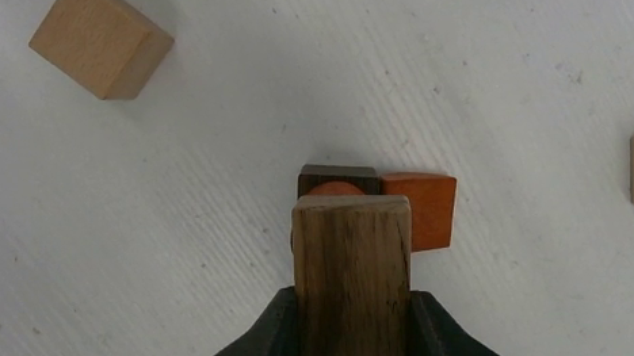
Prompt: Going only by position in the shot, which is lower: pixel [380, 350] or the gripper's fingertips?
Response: pixel [380, 350]

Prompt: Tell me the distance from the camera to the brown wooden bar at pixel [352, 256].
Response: 0.133m

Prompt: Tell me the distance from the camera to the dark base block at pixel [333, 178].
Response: 0.193m

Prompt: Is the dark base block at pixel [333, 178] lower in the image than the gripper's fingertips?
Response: no

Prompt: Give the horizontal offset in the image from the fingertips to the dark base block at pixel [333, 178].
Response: left: 0.010m

